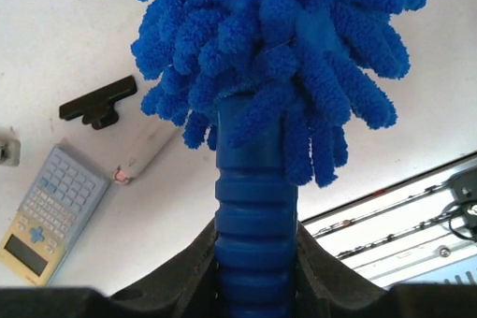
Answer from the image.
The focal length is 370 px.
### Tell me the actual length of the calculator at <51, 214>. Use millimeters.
Based on the photo, the length of the calculator at <51, 214> is estimated at 165 millimeters.

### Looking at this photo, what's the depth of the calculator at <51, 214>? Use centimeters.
The z-distance from the camera to the calculator at <51, 214> is 42.6 centimeters.

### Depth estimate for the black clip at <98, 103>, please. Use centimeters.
From where the picture was taken, the black clip at <98, 103> is about 41.9 centimeters away.

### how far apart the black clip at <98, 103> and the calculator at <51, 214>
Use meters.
The direct distance between the black clip at <98, 103> and the calculator at <51, 214> works out to 0.141 meters.

